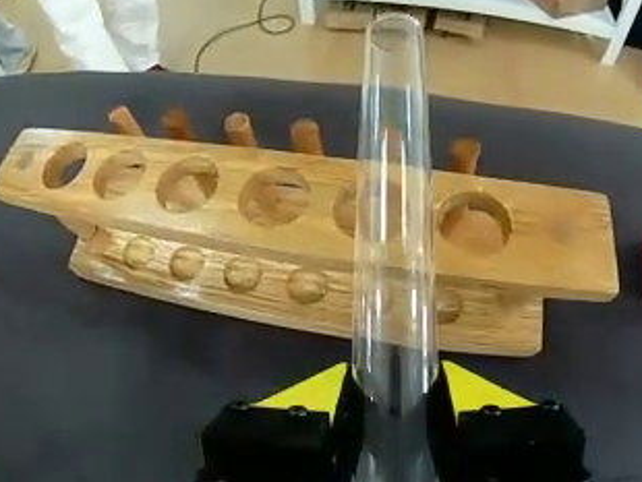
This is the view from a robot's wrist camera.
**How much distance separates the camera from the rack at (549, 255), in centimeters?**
11.1 cm

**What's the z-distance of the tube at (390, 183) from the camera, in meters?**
0.117 m

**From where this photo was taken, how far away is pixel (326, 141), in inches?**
9.7 in

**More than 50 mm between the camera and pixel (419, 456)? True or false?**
true

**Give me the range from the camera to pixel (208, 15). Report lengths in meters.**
1.648 m

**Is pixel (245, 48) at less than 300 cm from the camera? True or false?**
true

